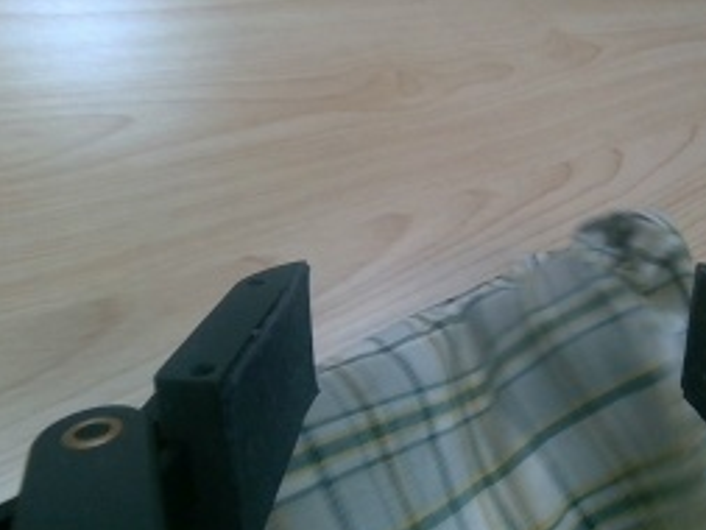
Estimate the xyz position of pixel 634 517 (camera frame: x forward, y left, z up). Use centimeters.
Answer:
(15.1, -7.5, -6.7)

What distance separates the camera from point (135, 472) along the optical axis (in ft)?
0.20

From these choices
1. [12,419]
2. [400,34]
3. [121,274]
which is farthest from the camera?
[400,34]

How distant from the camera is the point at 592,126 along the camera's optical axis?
0.26 meters

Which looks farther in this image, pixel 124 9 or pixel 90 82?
pixel 124 9

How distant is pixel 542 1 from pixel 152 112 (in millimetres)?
216

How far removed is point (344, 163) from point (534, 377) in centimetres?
9.7

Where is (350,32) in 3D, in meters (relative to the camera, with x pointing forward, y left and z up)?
(0.254, 0.000, 0.096)

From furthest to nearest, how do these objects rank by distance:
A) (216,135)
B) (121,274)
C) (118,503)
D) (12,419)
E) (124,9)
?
1. (124,9)
2. (216,135)
3. (121,274)
4. (12,419)
5. (118,503)

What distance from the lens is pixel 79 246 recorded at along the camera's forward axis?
17.4cm

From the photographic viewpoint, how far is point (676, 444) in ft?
0.50

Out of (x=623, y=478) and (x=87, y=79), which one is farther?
(x=87, y=79)

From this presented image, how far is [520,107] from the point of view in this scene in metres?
0.26

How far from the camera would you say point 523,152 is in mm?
240

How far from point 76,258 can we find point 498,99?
0.17 m

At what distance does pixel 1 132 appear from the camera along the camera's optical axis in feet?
0.62

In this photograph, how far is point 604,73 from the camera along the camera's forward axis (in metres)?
0.29

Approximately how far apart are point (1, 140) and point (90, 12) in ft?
0.21

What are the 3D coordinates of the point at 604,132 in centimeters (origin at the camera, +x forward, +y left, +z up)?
(26.3, -11.5, 6.1)

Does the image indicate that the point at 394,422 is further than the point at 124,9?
No

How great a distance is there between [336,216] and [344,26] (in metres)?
0.10

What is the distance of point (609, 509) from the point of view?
0.15m

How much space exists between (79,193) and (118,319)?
42mm
